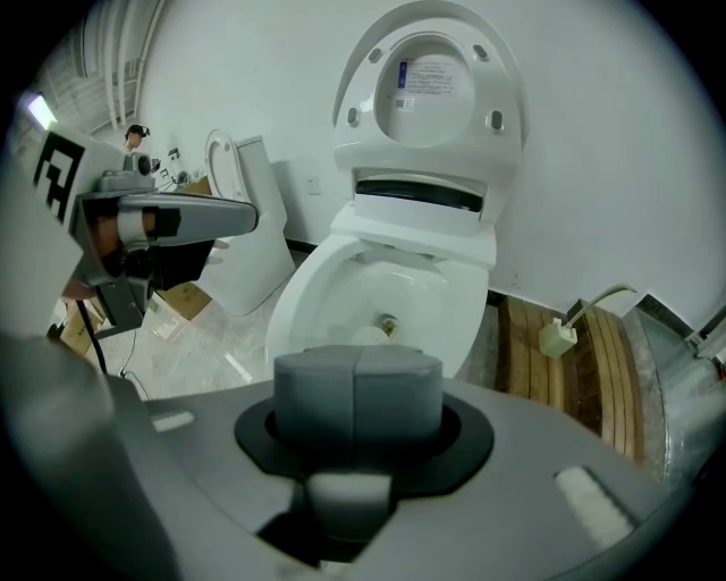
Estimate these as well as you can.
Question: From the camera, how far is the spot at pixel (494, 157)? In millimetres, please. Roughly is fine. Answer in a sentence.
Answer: The spot at pixel (494, 157) lies at roughly 217 mm from the camera.

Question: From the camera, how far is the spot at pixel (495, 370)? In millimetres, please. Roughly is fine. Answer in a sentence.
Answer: The spot at pixel (495, 370) lies at roughly 518 mm from the camera.

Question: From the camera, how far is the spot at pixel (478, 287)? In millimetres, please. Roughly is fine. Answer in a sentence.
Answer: The spot at pixel (478, 287) lies at roughly 297 mm from the camera.

